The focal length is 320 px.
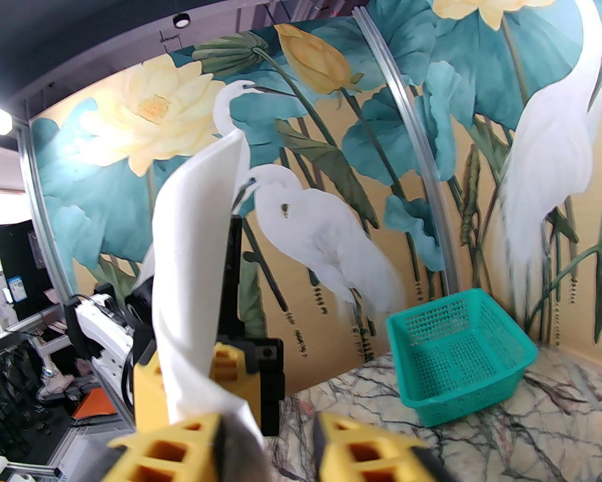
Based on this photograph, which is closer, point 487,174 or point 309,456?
point 309,456

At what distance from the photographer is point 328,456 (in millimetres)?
63

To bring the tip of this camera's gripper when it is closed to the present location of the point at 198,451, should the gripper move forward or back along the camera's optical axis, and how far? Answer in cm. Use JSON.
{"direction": "back", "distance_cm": 2.9}

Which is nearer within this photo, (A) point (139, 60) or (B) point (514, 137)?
(B) point (514, 137)

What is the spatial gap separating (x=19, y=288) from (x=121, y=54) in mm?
3481

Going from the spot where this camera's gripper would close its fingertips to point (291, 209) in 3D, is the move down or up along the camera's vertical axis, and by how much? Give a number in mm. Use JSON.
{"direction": "up", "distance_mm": 130}

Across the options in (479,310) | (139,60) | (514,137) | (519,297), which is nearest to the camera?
(514,137)

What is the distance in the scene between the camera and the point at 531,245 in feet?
1.576

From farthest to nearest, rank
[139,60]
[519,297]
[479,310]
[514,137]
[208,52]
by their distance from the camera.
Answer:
1. [139,60]
2. [208,52]
3. [479,310]
4. [519,297]
5. [514,137]

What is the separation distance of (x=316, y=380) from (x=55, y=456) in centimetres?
83.5

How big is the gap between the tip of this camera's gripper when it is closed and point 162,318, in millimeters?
49

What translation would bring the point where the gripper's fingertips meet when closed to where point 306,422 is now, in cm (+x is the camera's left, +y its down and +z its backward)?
(-7.3, 33.4, -50.2)

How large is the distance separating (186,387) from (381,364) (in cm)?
72.5

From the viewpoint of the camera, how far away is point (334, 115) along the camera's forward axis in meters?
0.739

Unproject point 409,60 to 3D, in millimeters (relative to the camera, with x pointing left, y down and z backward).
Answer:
(-358, -473, -650)

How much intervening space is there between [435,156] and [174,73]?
0.709 meters

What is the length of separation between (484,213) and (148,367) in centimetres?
75.2

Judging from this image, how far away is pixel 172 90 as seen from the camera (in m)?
0.684

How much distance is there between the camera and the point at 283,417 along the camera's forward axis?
633mm

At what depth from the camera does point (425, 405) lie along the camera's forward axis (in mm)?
390

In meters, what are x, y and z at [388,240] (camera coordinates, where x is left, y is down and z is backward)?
(-0.304, -0.009, -0.786)

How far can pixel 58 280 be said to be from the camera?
664mm

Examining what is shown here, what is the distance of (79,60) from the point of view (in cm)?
224.5

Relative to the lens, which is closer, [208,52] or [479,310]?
[479,310]

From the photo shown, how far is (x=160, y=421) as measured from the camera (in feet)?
0.354

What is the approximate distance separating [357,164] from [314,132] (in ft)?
0.439

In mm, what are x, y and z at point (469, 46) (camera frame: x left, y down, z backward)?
(-407, -406, -441)
